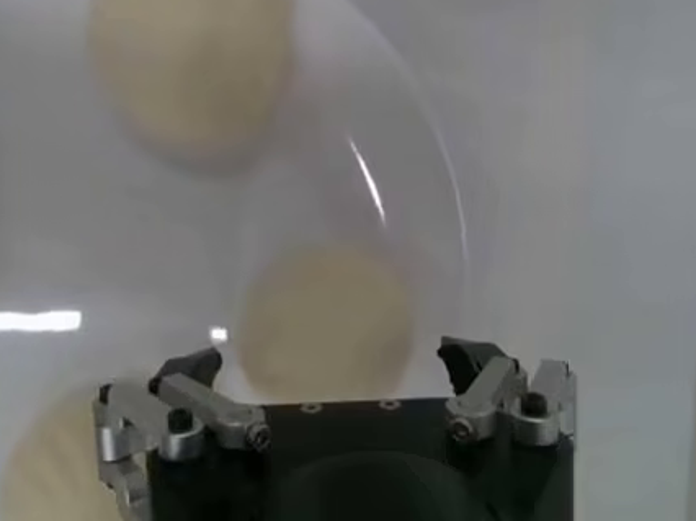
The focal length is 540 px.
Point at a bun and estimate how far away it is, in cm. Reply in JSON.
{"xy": [325, 317], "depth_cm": 26.2}
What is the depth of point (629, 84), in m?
0.326
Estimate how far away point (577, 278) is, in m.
0.315
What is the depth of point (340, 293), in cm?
26.4
